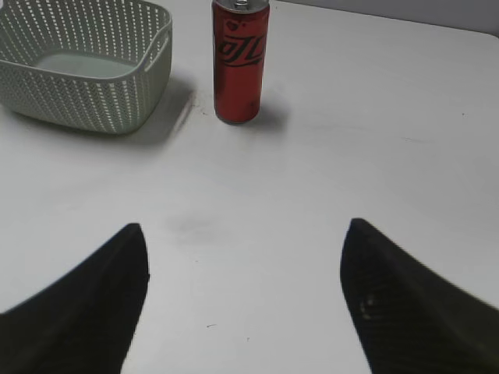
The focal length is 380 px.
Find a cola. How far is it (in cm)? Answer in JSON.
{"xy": [241, 61], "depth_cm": 37.9}
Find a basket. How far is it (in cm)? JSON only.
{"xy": [86, 65], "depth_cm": 49.3}
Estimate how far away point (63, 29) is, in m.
0.483
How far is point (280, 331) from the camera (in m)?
0.303
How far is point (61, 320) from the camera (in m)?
0.070
